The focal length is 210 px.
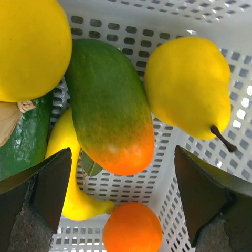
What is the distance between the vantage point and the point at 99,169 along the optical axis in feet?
0.78

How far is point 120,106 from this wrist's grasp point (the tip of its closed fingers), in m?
0.03

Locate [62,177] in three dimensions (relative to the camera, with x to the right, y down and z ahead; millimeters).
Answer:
(-39, 32, 126)

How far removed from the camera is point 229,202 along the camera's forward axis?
71 millimetres

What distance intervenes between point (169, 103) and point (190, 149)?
0.308ft

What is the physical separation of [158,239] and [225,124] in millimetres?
173

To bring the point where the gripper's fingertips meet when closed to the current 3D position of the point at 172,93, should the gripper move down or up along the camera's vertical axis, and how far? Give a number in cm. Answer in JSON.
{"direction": "up", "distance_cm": 4.3}

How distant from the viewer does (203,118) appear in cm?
13.9

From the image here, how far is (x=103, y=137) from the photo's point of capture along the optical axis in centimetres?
15.4

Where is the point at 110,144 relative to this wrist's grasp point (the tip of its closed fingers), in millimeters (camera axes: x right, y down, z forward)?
(-9, -6, 6)

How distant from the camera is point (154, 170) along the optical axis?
0.27 meters

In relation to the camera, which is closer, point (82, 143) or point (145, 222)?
point (82, 143)

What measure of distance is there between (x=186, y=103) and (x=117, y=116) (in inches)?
1.96

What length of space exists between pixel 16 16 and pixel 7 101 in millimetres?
53

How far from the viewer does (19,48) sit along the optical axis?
0.11 metres

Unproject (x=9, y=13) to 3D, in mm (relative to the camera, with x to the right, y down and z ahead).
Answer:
(-57, -54, 99)

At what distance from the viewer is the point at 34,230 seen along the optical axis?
87 mm

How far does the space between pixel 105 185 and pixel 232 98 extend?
185 millimetres

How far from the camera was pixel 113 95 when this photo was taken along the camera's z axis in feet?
0.50

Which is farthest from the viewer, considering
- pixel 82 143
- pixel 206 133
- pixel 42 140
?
pixel 42 140

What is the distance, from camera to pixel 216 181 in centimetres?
8.6

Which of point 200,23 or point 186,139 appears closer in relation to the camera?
point 200,23

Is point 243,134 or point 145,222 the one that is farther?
point 145,222

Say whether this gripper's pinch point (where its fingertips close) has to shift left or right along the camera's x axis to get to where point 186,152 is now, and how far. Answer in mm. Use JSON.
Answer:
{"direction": "right", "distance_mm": 40}

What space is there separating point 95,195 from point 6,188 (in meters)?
0.22

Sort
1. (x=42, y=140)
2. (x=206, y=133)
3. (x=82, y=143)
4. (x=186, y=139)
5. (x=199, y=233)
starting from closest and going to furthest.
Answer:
(x=199, y=233) → (x=206, y=133) → (x=82, y=143) → (x=42, y=140) → (x=186, y=139)

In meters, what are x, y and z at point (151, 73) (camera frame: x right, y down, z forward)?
(0.020, -0.043, 0.166)
